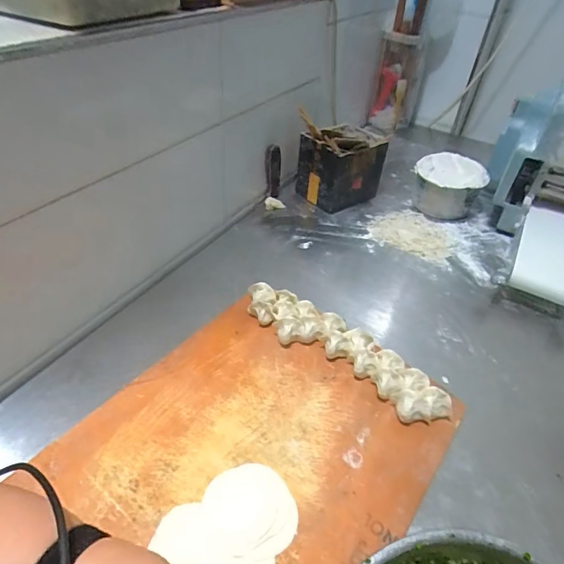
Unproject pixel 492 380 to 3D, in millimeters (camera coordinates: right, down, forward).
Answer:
(300, 141, 579)

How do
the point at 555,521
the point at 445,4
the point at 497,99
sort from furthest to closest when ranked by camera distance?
the point at 497,99 > the point at 445,4 > the point at 555,521

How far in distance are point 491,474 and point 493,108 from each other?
124.4cm

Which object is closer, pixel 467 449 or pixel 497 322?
pixel 467 449

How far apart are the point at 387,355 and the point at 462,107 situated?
3.348ft

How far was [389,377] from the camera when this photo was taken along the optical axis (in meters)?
0.525

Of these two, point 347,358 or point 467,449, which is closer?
point 467,449

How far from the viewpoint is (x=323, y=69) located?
90.4 cm

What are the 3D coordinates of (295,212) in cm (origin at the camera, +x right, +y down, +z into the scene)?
(2.9, -15.0, 88.0)

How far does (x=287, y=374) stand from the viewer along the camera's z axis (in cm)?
55.7

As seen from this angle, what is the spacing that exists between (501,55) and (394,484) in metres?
1.291

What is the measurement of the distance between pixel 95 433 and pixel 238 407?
16.9cm

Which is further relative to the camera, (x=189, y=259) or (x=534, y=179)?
(x=534, y=179)

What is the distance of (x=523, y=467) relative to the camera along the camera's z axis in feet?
1.618

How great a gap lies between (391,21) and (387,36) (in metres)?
0.034

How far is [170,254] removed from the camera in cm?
70.2

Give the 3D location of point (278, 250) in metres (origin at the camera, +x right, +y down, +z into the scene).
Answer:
(-0.006, -0.061, 0.791)

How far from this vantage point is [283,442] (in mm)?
485

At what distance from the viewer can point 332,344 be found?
56.3 centimetres

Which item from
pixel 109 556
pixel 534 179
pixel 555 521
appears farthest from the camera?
pixel 534 179

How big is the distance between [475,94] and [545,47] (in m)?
0.225

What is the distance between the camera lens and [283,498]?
17.26 inches

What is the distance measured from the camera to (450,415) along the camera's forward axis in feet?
1.699
